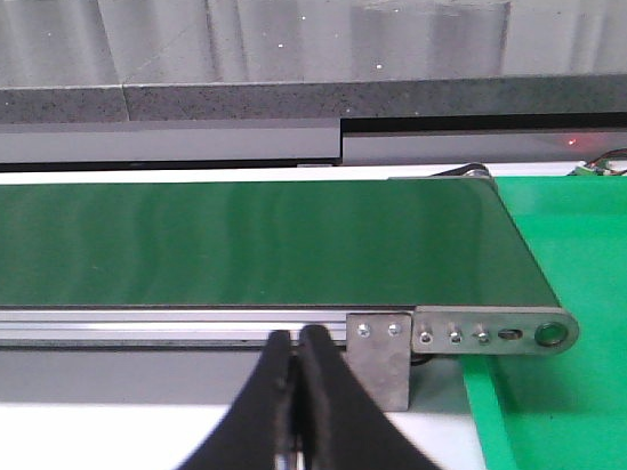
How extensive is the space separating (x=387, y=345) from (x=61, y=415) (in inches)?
7.56

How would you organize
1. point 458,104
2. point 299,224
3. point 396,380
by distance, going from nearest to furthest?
point 396,380
point 299,224
point 458,104

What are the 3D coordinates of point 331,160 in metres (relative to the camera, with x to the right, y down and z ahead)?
(0.020, -0.083, 0.618)

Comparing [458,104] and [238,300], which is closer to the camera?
[238,300]

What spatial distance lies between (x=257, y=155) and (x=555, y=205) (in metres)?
0.301

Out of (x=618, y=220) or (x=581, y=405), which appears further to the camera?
(x=618, y=220)

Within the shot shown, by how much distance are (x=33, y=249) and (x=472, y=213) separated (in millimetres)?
281

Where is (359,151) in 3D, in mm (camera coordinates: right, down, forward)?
(50, -91, 611)

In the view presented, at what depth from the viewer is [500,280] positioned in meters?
0.310

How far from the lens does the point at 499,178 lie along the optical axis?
0.501 metres

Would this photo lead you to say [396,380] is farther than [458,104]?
No

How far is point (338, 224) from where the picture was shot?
366mm

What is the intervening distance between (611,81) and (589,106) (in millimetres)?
29

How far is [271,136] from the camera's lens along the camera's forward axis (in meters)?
0.599

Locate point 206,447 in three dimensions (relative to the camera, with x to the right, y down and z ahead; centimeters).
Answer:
(-1.4, 2.8, 7.4)

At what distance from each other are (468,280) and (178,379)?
0.603ft

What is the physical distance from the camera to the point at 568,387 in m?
0.332

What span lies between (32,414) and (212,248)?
14.0 centimetres

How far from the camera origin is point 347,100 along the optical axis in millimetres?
563

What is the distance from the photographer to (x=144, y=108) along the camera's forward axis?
1.869ft

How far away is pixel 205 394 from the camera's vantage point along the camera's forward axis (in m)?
0.338

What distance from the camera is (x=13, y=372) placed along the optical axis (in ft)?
1.167

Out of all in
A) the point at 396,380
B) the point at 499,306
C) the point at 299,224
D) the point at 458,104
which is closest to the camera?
the point at 499,306
